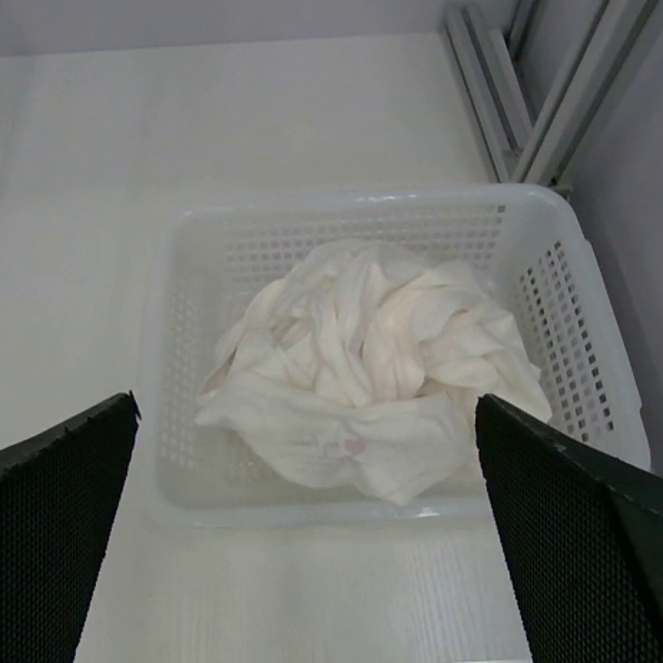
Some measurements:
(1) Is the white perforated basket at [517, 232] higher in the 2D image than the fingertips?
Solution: yes
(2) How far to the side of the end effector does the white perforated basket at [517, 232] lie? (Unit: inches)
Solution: right by 7.3 inches
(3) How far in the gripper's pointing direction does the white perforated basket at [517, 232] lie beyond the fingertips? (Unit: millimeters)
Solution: approximately 305 millimeters
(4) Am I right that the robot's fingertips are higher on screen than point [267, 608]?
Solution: yes
